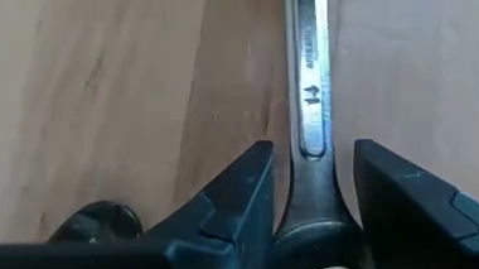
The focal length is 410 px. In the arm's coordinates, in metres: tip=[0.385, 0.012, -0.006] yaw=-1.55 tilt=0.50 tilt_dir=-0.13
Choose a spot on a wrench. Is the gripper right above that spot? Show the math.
Wrench: at (319, 243)
Going straight down, the gripper lands at: (317, 156)
Offset right in the picture ≈ 0.000 m
Offset up in the picture ≈ -0.021 m
Picture right, in the arm's axes = (cos(yaw), sin(yaw)) = (cos(-1.55), sin(-1.55)) = (0.021, -1.000)
Picture up, in the arm's axes = (-sin(yaw), cos(yaw)) = (1.000, 0.021)
Move = offset right * picture right + offset up * picture up = 0.000 * (0.021, -1.000) + (-0.021) * (1.000, 0.021) = (-0.021, 0.000) m
Target = tip + move = (0.385, 0.012) + (-0.021, 0.000) = (0.364, 0.012) m
Distance to move = sqrt((-0.021)^2 + 0.000^2) = 0.021 m
Lined up (within 0.02 m)? 0.021 >= 0.02, so no
